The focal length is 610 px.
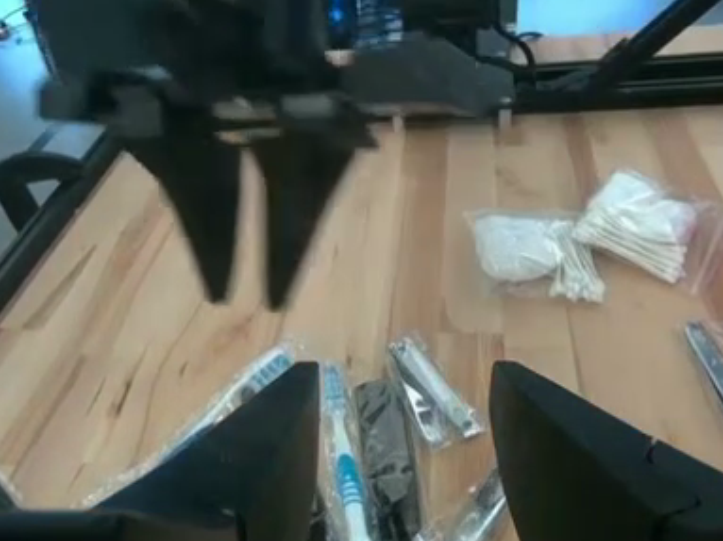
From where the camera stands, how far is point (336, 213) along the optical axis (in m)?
0.542

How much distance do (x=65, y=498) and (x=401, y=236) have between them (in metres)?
0.305

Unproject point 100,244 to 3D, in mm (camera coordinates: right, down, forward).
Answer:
(-237, -24, 553)

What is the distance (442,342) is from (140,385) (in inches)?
8.36

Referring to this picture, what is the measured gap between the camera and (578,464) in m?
0.073

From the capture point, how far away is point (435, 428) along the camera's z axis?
364 mm

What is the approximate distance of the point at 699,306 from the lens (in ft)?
1.349

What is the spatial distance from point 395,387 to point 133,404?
0.588 ft

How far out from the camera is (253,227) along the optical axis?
52.8 cm

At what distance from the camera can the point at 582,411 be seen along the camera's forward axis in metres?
0.083

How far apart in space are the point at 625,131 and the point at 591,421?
0.566m

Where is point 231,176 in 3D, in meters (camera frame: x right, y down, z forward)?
(-0.058, -0.042, 0.273)

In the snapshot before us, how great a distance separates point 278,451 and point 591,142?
569 mm

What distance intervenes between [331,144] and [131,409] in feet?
0.893

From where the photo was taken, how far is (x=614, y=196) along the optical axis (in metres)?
0.460

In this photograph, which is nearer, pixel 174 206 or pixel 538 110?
pixel 174 206

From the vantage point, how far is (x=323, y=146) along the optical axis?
0.736 ft

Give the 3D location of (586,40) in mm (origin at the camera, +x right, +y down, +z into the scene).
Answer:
(264, -270, 720)

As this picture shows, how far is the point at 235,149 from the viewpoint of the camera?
0.912 feet

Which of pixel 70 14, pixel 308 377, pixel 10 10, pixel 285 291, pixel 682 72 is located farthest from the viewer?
pixel 10 10

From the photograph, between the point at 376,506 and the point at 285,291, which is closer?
the point at 285,291

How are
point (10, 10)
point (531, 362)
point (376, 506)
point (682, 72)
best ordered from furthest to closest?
point (10, 10) → point (682, 72) → point (531, 362) → point (376, 506)

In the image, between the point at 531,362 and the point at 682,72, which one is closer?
the point at 531,362
